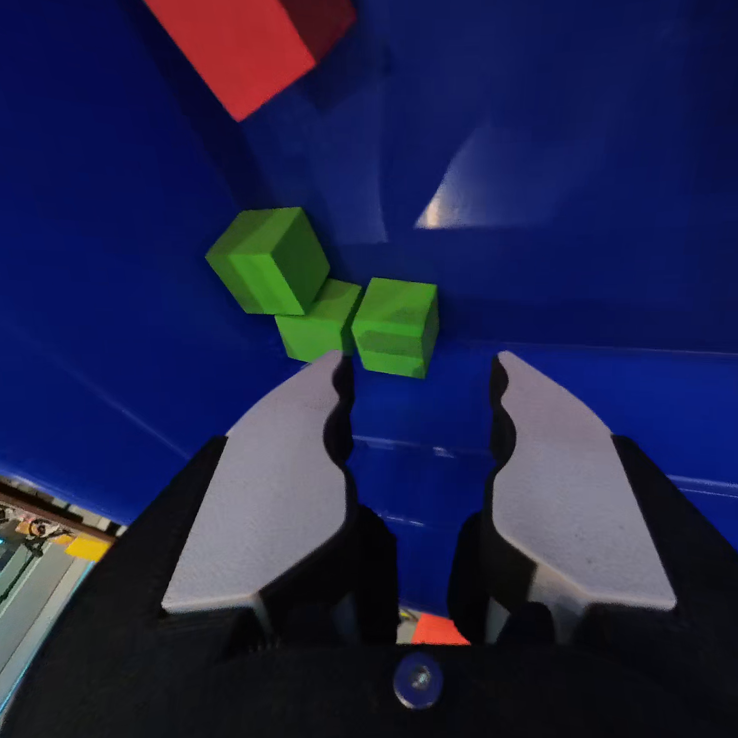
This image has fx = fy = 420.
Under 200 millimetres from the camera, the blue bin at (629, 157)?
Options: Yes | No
Yes

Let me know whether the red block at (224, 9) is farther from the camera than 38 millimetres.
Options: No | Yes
Yes

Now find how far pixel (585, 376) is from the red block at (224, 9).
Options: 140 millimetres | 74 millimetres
140 millimetres

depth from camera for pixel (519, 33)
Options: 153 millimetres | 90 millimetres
90 millimetres

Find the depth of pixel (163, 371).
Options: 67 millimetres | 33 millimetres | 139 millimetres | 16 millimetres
139 millimetres

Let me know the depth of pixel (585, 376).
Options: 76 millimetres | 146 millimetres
146 millimetres

